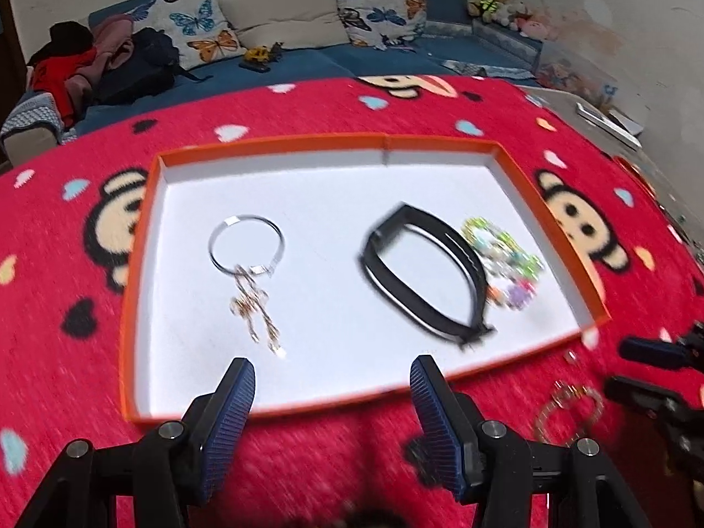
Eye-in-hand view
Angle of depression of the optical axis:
53°
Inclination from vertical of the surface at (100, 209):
90°
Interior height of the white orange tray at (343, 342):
3 cm
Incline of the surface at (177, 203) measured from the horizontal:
3°
